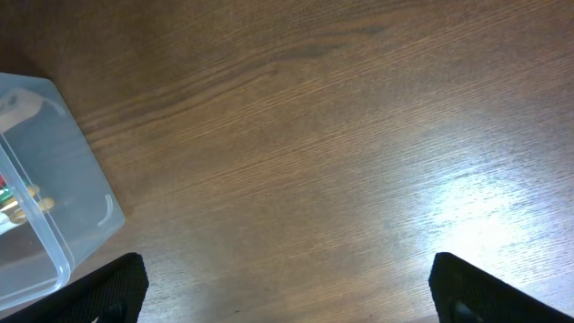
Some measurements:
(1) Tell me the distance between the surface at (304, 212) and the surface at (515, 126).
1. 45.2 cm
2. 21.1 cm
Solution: 2.
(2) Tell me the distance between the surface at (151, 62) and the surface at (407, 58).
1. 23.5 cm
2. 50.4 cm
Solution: 1.
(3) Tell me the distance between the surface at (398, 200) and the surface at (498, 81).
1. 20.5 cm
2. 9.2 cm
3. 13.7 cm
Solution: 3.
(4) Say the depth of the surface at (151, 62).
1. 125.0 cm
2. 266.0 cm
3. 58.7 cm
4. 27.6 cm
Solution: 4.
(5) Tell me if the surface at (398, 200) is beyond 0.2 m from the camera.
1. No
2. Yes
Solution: 2.
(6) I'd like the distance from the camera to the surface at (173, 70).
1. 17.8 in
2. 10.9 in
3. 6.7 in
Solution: 2.
